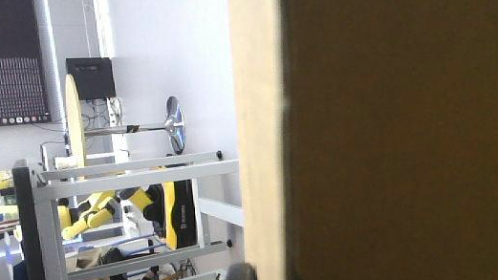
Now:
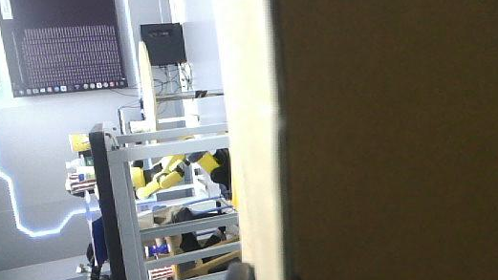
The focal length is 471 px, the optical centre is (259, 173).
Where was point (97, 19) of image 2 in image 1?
[18, 52]
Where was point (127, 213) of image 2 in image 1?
[54, 254]
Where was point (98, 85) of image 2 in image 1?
[19, 120]
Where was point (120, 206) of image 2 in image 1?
[46, 247]
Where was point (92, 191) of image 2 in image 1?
[11, 233]
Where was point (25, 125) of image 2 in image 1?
out of view
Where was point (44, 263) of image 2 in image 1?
out of view
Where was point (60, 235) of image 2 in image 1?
out of view
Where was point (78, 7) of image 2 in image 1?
out of view
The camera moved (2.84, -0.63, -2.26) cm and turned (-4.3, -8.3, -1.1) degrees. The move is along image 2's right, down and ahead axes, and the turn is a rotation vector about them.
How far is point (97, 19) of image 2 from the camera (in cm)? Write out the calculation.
In image 1: (18, 52)
Lens distortion: small
Without the rotation = (18, 52) rotated by (4.3, 8.3, 1.1) degrees = (97, 18)
Shift in y = 18 - 19 = -1 px, too small to triangulate
Depth by eye ≈ 598.2 cm
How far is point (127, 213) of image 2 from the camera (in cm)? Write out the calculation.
In image 1: (54, 254)
Lens distortion: small
Without the rotation = (54, 254) rotated by (4.3, 8.3, 1.1) degrees = (131, 212)
Shift in x = 131 - 127 = 4 px, too small to triangulate
Depth by eye ≈ 186.8 cm
